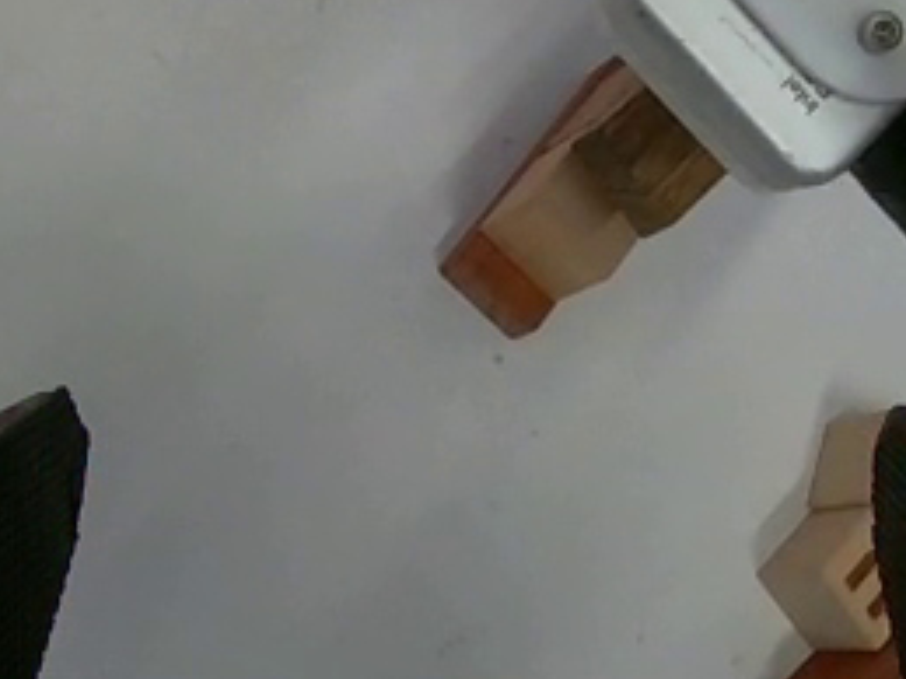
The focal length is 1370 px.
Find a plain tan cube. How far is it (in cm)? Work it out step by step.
Location: (820, 579)
Opposite edges: (809, 516), (833, 647)
Apparent span = sqrt((833 - 809)^2 + (647 - 516)^2) = 133 px
Real span ≈ 3.8 cm
Distance = focal length * real span / apparent span = 1370 * 3.8 / 133 = 39.1 cm
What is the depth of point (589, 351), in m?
0.396
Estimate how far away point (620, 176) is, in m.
0.324
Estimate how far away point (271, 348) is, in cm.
35.3
